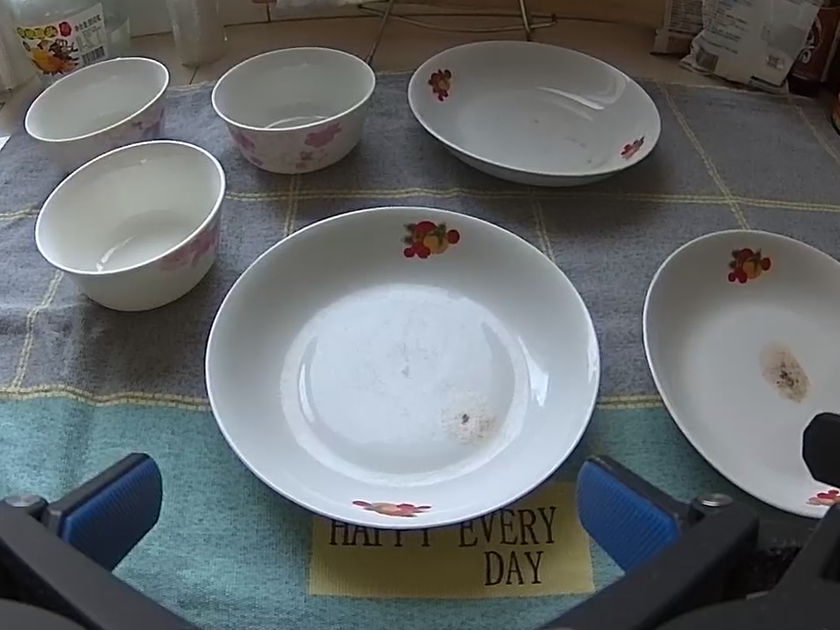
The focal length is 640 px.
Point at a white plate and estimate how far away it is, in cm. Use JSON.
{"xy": [395, 377], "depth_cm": 30.9}
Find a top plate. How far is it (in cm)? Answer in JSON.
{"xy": [533, 113], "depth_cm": 45.0}
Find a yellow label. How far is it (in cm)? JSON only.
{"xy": [528, 548], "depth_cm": 25.5}
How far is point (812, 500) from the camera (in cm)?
23.8
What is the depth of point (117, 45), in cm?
52.5
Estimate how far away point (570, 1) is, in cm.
46.6
